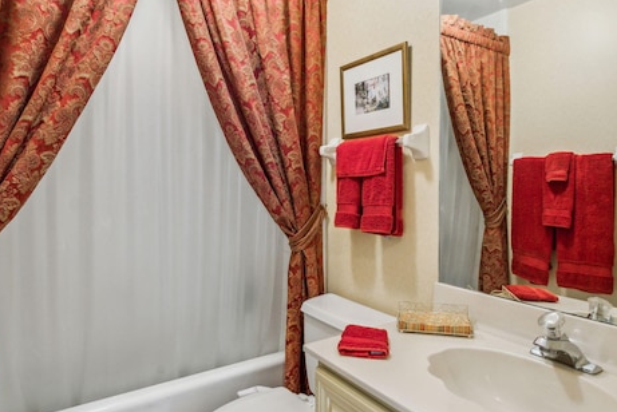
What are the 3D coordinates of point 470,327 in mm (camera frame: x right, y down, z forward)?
(489, 361, 1127)

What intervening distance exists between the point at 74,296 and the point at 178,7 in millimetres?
1213

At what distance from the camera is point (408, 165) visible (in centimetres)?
143

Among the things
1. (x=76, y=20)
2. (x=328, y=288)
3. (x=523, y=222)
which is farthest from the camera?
(x=328, y=288)

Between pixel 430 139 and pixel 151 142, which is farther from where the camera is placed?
pixel 151 142

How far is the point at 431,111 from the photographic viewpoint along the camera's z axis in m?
1.34

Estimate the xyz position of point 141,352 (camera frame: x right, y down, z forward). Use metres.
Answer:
(-0.68, 0.60, 1.64)

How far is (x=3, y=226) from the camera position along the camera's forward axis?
1.25 metres

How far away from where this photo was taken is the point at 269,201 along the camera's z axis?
5.56 ft

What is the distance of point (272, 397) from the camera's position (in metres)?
1.52

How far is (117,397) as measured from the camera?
1.52 metres

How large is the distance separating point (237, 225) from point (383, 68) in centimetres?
95

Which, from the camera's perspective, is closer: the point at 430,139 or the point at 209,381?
the point at 430,139

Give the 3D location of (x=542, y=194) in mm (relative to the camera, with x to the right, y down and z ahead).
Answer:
(672, -34, 1043)

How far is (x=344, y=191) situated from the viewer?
5.17 ft

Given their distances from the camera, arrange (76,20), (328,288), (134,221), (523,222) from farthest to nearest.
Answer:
1. (328,288)
2. (134,221)
3. (76,20)
4. (523,222)

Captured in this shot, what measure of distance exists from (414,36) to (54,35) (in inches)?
49.8

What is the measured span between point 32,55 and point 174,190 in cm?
66

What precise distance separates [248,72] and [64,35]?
635 millimetres

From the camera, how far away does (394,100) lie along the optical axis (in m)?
1.46

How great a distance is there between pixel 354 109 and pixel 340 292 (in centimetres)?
86

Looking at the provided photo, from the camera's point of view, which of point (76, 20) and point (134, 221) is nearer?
point (76, 20)

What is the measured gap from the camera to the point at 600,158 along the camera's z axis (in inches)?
35.9
